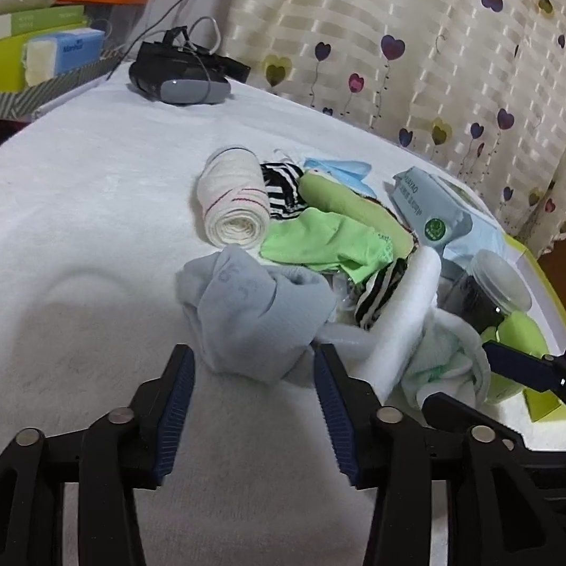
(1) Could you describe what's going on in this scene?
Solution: A black two-fingered gripper is reaching towards a pile of crumpled and rolled fabric items, including grey, green and black-and-white striped ones, on a pale cloth-covered surface. A pack that looks like wipes and a clear-lidded container sit to the right, and a dark device with a strap or cable lies further back. Behind it all hangs a pale curtain patterned with heart-shaped balloons.
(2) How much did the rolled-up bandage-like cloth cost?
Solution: Can't tell from the photo.
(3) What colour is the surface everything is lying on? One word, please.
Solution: White
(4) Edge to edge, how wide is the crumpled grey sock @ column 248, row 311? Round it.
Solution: 5cm
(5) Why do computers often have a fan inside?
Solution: A fan moves air over the hot parts so they don't overheat.
